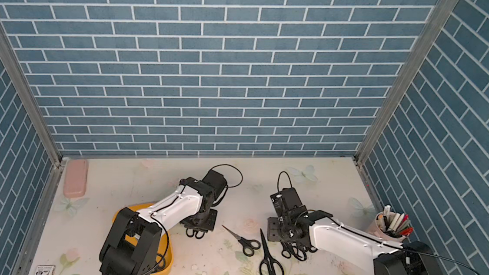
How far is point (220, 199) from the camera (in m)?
0.904
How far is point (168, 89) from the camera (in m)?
1.041
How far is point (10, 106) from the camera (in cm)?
97.4
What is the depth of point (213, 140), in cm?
121.8
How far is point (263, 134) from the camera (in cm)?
119.4
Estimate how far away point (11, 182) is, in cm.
98.4
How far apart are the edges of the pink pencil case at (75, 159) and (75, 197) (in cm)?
16.9
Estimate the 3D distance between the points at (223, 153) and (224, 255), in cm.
44.1
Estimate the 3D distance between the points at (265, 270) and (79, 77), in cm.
82.5
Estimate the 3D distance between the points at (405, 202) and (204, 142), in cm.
70.2
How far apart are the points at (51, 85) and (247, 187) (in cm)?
74.0
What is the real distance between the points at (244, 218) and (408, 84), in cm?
66.4
